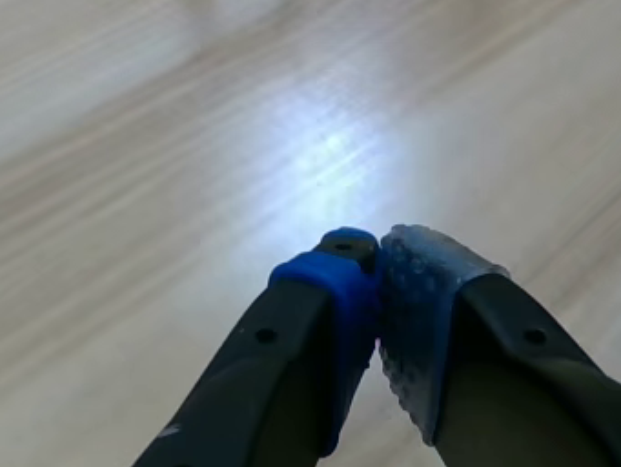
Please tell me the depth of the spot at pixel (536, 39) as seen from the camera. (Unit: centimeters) 28.7 cm
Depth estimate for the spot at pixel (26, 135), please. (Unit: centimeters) 26.2 cm
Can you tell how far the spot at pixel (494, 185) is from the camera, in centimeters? 25.0 cm
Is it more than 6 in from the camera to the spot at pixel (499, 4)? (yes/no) yes
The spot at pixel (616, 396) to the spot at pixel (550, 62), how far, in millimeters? 232 mm
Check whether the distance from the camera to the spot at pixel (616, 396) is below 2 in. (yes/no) no
